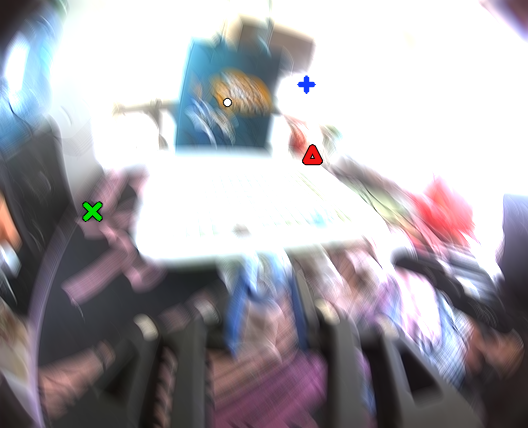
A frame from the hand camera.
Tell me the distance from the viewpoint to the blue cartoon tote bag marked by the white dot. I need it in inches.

16.5 inches

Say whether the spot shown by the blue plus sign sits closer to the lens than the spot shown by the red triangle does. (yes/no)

no

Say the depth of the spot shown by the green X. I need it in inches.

8.3 inches

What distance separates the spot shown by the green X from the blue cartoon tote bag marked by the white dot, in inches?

14.7 inches

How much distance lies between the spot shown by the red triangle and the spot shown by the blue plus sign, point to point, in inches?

49.2 inches

